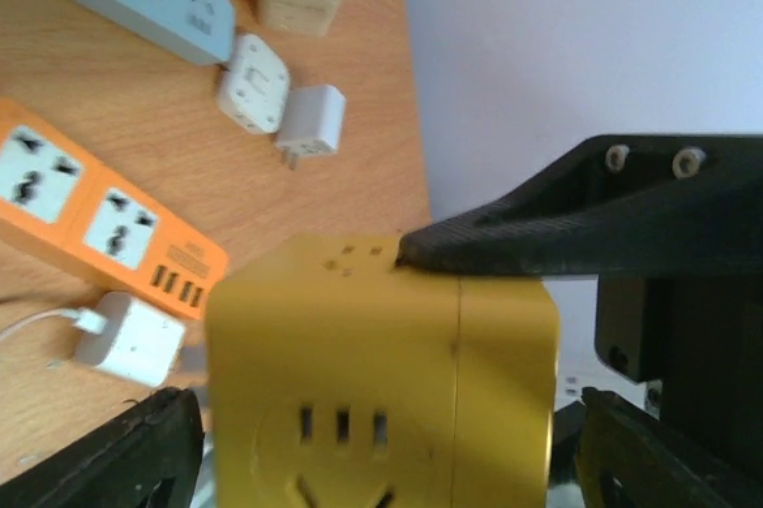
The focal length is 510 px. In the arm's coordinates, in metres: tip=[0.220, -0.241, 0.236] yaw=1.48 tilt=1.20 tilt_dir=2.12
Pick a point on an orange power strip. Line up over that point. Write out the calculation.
Orange power strip: pixel (43, 194)
Spot straight below the gripper: (386, 416)
Error right in the picture ≈ 0.043 m (measured parallel to the ground, though from here the point appears left of the landing spot)
Error up in the picture ≈ 0.069 m
Picture right, in the arm's axes = (cos(yaw), sin(yaw)) = (cos(1.48), sin(1.48)) = (0.091, 0.996)
Picture up, in the arm's axes = (-sin(yaw), cos(yaw)) = (-0.996, 0.091)
Move = error right × picture right + error up × picture up = 0.043 × (0.091, 0.996) + 0.069 × (-0.996, 0.091) = (-0.065, 0.049) m
New position = tip + move = (0.220, -0.241) + (-0.065, 0.049) = (0.155, -0.192) m
Distance to move = √((-0.065)² + 0.049²) = 0.081 m
Already lined up (within 0.02 m)? 0.081 ≥ 0.02, so no
